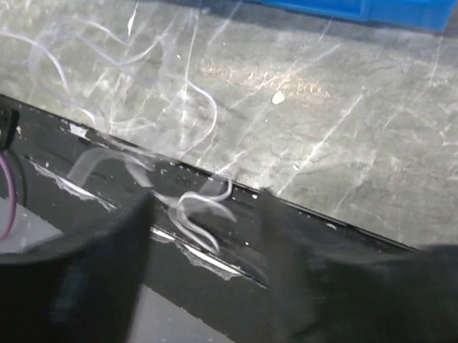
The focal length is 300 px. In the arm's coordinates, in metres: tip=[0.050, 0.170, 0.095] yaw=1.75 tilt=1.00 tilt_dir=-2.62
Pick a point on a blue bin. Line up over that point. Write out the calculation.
Blue bin: pixel (414, 1)
Spot straight below the gripper: (267, 186)
Offset right in the image ≈ 0.092 m
Offset up in the image ≈ 0.095 m
Image right, in the arm's axes = (cos(yaw), sin(yaw)) = (cos(1.75), sin(1.75)) = (-0.178, 0.984)
Image up, in the arm's axes = (-sin(yaw), cos(yaw)) = (-0.984, -0.178)
Move = offset right × image right + offset up × image up = 0.092 × (-0.178, 0.984) + 0.095 × (-0.984, -0.178) = (-0.110, 0.074) m
New position = tip + move = (0.050, 0.170) + (-0.110, 0.074) = (-0.060, 0.244) m
Distance to move = √((-0.110)² + 0.074²) = 0.133 m
Lined up to begin with (within 0.02 m)? 0.133 ≥ 0.02, so no
